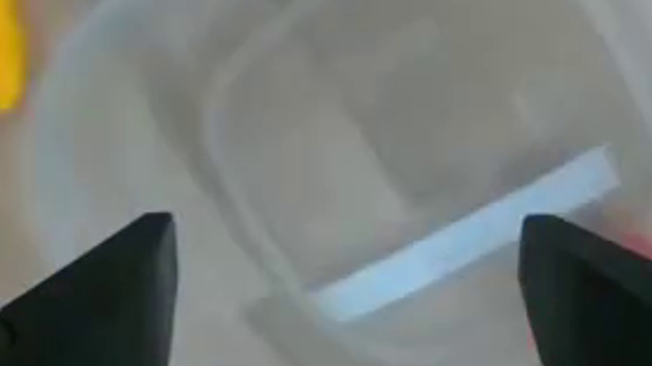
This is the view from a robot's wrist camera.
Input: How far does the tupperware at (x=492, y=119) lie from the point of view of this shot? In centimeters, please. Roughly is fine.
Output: 21cm
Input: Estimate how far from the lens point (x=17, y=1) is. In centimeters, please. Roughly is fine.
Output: 19cm
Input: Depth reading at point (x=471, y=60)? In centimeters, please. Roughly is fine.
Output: 20cm
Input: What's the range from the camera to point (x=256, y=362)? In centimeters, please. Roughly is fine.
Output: 23cm
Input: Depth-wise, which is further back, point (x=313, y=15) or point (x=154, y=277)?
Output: point (x=313, y=15)
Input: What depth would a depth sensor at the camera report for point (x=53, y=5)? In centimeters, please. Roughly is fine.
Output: 19cm
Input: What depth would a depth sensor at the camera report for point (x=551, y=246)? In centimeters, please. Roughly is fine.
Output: 10cm
